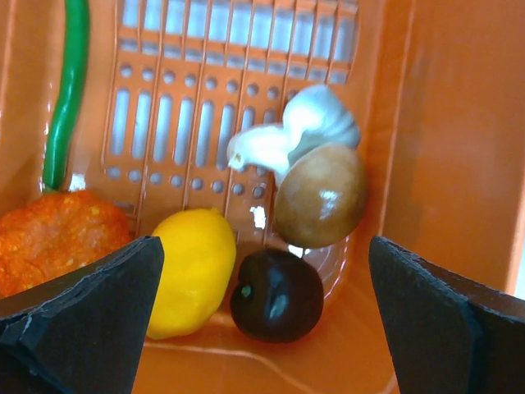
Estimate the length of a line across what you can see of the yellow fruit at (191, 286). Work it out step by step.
True span: about 7.9 cm
Endpoints: (189, 333), (196, 209)
Span in pixels = sqrt((196 - 189)^2 + (333 - 209)^2) = 124 px
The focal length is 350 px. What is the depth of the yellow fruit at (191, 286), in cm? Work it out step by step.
Distance = focal length * true span / span in pixels = 350 * 7.9 / 124 = 22.3 cm
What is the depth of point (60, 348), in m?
0.08
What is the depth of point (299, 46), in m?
0.28
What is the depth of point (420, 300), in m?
0.10
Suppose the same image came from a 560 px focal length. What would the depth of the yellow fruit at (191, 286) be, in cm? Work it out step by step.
Distance = focal length * true span / span in pixels = 560 * 7.9 / 124 = 35.7 cm
